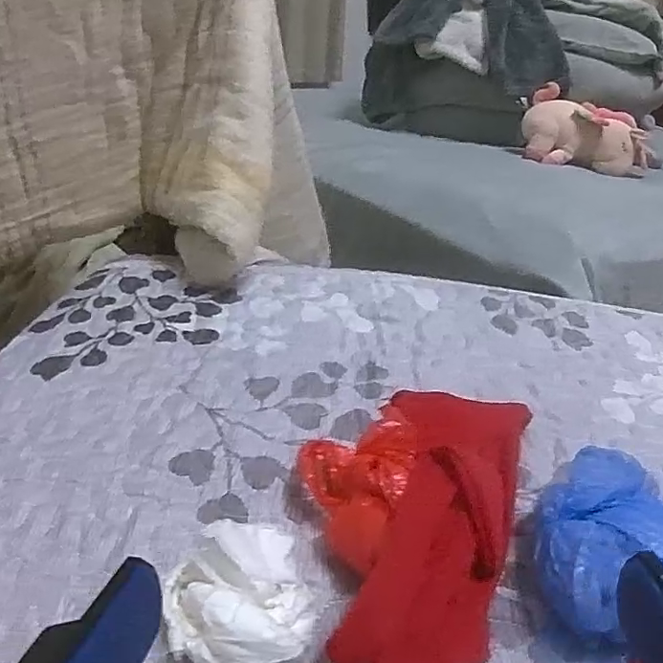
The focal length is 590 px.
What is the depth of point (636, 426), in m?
0.331
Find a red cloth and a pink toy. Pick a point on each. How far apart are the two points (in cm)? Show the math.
Red cloth: pixel (414, 628), depth: about 18.4 cm
Pink toy: pixel (563, 131), depth: about 115.8 cm
Offset across the image: about 75.0 cm
Depth offset = 115.8 - 18.4 = 97.4 cm
Total distance = sqrt(offset across the image^2 + depth offset^2) = sqrt(75.0^2 + 97.4^2) = 122.9 cm
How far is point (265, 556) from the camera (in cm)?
19.6
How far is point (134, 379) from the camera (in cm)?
32.4
